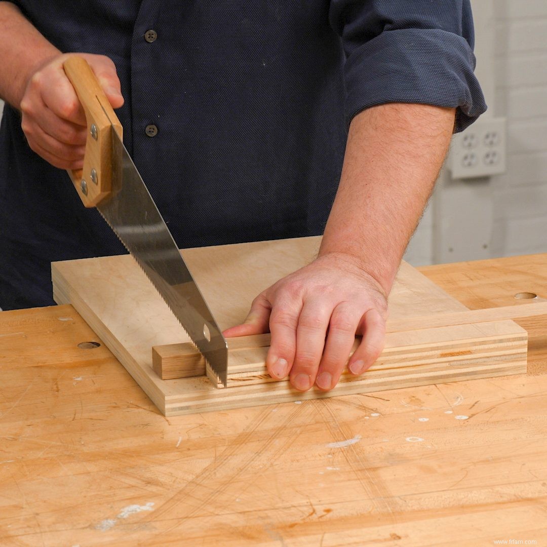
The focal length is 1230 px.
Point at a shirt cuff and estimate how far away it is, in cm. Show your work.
Pixel: (415, 73)
Edges: (344, 69), (476, 79)
Size in pixels = √((476 − 344)² + (79 − 69)²) = 132 px
Real size ≈ 12.9 cm
Depth = focal length × real size ÷ size in pixels = 1230 × 12.9 ÷ 132 = 120.2 cm
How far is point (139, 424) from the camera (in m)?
0.98
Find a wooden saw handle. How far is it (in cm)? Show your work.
Pixel: (96, 134)
Edges: (83, 59), (99, 203)
Size in pixels = √((99 − 83)² + (203 − 59)²) = 145 px
Real size ≈ 12.6 cm
Depth = focal length × real size ÷ size in pixels = 1230 × 12.6 ÷ 145 = 106.9 cm
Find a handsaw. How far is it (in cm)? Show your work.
Pixel: (140, 217)
Edges: (63, 64), (225, 384)
Size in pixels = √((225 − 63)² + (384 − 64)²) = 359 px
Real size ≈ 30.7 cm
Depth = focal length × real size ÷ size in pixels = 1230 × 30.7 ÷ 359 = 105.2 cm
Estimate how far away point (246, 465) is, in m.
0.93
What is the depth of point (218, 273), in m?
1.25
